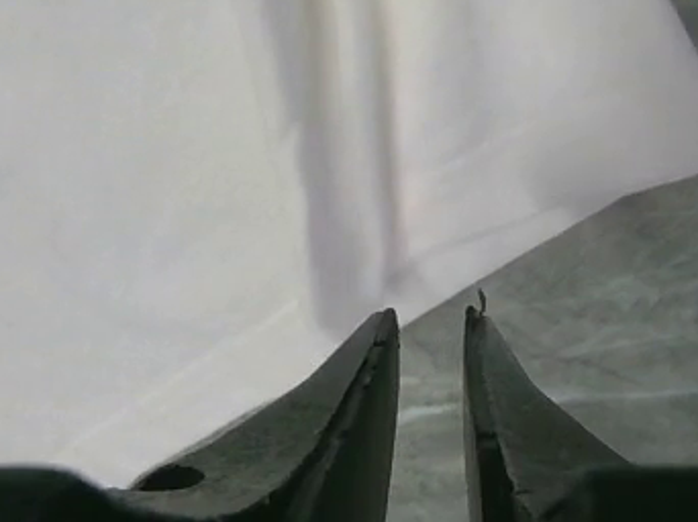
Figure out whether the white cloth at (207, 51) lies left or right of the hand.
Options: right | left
left
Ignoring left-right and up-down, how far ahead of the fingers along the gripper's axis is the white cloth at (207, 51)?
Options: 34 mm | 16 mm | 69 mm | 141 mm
69 mm
